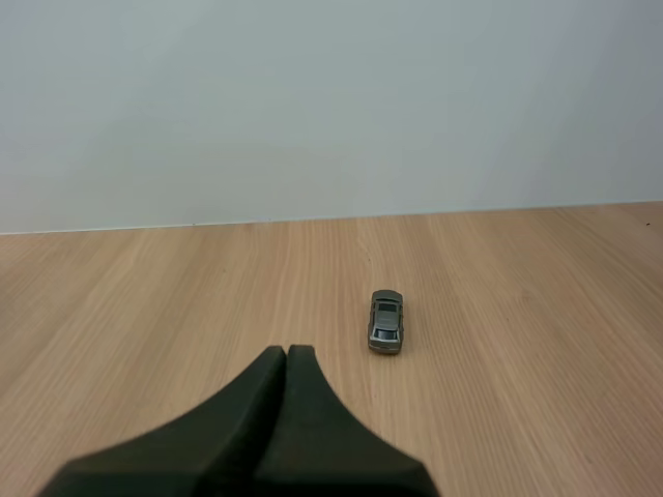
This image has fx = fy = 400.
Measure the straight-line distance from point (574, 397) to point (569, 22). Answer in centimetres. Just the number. 34.7
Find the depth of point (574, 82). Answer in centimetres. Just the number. 41.0
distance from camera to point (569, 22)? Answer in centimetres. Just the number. 38.3
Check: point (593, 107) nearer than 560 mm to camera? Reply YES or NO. YES
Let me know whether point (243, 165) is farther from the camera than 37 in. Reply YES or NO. NO
